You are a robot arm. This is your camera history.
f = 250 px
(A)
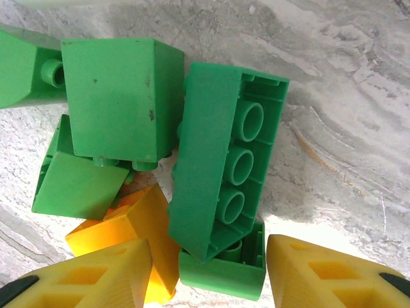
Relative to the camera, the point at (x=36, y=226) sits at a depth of 14 cm.
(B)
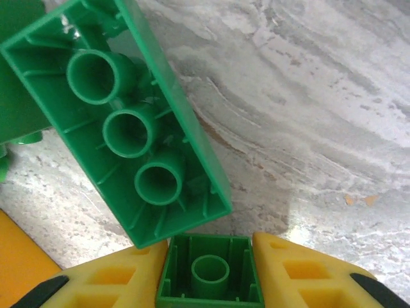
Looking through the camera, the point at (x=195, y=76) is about 8 cm away.
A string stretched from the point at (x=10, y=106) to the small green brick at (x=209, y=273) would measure 8 cm.
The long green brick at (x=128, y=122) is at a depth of 8 cm.
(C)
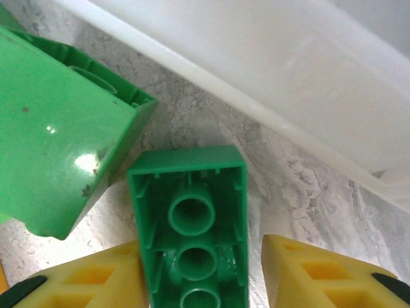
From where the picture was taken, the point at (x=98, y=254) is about 8 cm away.
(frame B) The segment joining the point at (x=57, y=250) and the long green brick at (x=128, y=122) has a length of 7 cm.
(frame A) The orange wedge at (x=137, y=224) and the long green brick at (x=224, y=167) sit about 4 cm from each other.
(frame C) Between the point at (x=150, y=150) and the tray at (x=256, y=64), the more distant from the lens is the point at (x=150, y=150).
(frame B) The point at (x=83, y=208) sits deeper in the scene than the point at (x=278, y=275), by 4 cm.
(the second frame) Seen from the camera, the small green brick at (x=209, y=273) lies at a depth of 9 cm.
